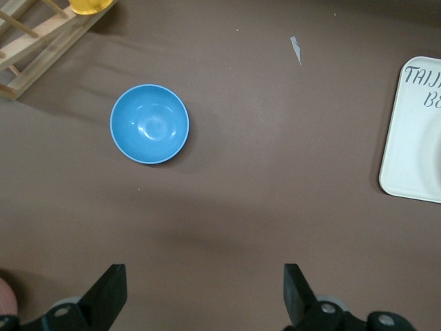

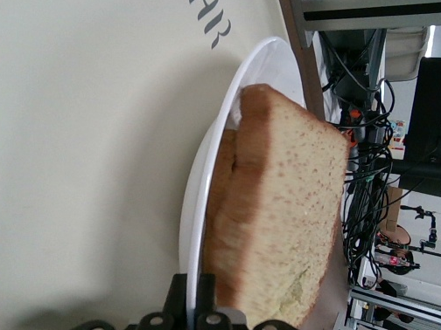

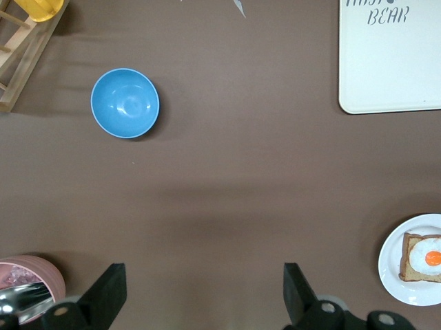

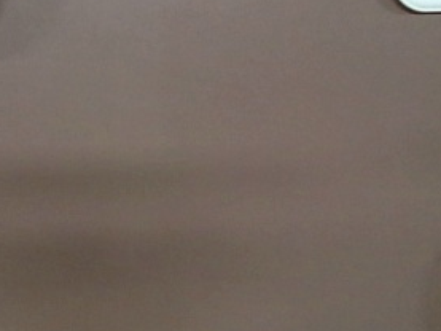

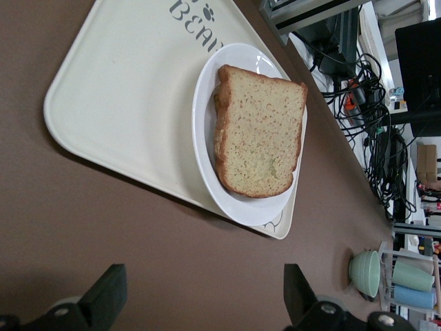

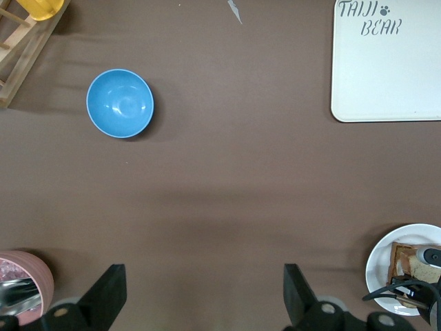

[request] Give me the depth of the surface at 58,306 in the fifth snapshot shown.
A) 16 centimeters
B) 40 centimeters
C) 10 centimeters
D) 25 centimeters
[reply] C)
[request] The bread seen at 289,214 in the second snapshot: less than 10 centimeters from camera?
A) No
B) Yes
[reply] A)
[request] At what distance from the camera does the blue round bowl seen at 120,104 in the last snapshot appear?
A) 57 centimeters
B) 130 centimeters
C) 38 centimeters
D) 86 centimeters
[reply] A)
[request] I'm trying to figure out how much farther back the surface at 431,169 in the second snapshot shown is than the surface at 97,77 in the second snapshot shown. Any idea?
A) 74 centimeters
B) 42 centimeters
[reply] A)
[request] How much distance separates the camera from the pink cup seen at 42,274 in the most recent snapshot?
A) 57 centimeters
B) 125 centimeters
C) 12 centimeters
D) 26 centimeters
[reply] A)
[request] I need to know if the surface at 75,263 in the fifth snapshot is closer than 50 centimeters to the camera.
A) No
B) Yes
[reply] B)
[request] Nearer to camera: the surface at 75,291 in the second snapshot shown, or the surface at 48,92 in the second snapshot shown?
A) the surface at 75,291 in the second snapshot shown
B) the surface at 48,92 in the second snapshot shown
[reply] B)
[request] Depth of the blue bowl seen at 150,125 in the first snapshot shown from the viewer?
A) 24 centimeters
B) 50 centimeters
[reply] B)
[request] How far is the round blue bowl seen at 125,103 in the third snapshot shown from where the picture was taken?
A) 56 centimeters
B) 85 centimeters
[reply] A)
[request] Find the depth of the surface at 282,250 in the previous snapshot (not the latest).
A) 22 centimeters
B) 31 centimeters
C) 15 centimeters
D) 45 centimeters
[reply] D)
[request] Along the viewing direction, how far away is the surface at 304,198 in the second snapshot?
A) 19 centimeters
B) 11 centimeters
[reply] A)
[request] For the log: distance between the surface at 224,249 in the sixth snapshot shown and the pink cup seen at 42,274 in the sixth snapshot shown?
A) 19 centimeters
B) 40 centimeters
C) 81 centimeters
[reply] B)
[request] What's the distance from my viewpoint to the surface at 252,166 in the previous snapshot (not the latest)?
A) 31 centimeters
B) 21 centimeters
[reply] A)
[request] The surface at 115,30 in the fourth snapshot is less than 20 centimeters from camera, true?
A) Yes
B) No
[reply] B)
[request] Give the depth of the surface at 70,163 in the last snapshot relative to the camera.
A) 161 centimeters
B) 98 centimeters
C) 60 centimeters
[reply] C)
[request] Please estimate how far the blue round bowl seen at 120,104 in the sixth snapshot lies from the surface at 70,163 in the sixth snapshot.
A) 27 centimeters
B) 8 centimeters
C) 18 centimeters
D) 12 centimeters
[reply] C)
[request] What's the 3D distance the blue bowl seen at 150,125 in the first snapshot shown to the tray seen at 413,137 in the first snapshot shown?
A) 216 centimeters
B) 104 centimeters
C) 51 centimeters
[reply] C)
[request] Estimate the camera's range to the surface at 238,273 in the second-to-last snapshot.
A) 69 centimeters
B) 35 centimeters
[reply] B)
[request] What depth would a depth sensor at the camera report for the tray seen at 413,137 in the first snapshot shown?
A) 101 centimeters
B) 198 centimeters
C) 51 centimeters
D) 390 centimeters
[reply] C)
